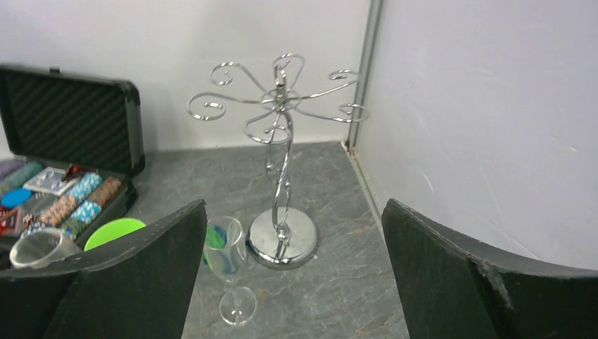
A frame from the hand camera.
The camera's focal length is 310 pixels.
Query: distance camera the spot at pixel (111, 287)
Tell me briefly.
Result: Close to 73 millimeters.
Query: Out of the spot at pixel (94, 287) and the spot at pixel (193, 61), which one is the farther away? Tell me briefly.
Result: The spot at pixel (193, 61).
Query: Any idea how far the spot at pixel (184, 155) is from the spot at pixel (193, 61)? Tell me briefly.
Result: I get 251 millimeters.
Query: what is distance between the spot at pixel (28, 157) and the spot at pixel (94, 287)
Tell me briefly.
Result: It comes to 875 millimeters.
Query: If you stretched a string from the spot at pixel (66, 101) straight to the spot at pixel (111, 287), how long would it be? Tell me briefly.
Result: I get 745 millimeters.
